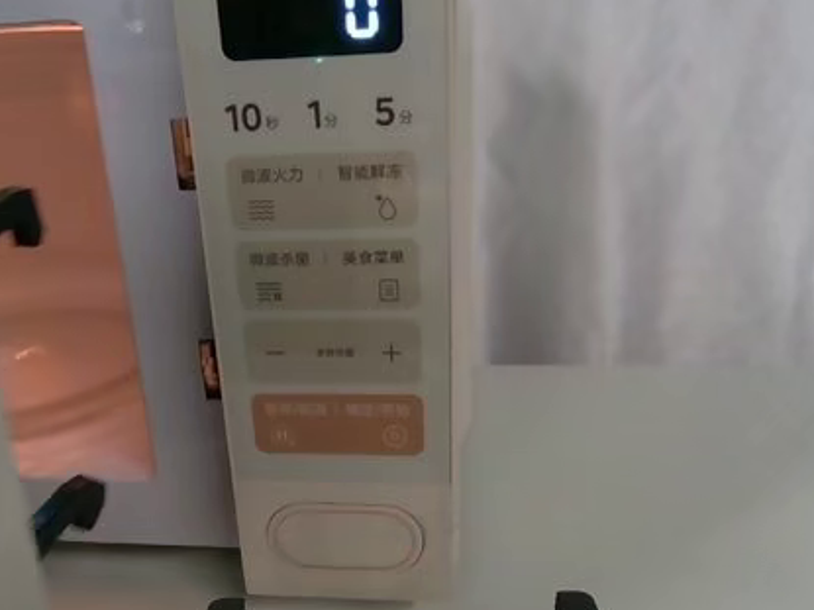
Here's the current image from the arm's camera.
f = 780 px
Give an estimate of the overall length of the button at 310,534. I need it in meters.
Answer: 0.057 meters
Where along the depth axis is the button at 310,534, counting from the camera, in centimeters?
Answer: 28.5 centimeters
